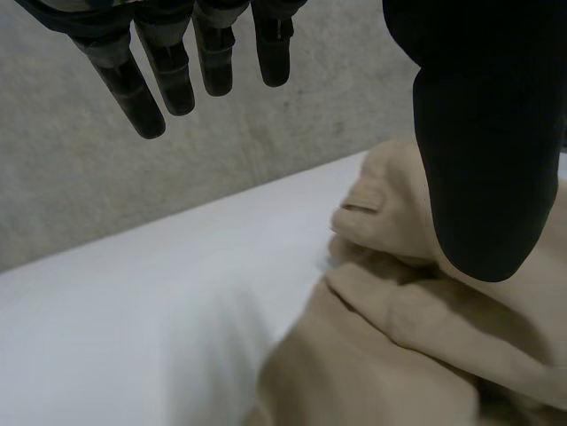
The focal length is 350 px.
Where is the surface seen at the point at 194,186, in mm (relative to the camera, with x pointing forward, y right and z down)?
(714, -185, -60)

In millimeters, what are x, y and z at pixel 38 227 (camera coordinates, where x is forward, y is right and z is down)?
(640, -456, 22)

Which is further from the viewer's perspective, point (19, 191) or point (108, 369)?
point (19, 191)

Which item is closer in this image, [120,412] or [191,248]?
[120,412]

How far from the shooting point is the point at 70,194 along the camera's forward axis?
25.21 inches

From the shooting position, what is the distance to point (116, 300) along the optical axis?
461mm

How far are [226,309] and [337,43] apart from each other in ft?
1.935

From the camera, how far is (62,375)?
348 millimetres

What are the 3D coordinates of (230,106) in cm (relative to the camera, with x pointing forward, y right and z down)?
(68.7, -10.6, -21.7)

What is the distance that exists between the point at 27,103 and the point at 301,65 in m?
0.496

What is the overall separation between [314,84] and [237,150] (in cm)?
21.3

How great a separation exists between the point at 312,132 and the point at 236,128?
17.0cm

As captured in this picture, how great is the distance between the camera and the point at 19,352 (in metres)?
0.401

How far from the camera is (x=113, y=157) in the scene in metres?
0.644

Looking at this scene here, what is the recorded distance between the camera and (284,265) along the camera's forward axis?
452mm

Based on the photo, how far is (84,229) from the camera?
0.669m

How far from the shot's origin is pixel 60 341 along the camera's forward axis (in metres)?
0.403

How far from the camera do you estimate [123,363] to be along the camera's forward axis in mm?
347

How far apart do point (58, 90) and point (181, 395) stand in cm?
54.8

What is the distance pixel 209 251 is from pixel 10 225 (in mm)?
393

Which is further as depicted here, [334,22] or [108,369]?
[334,22]
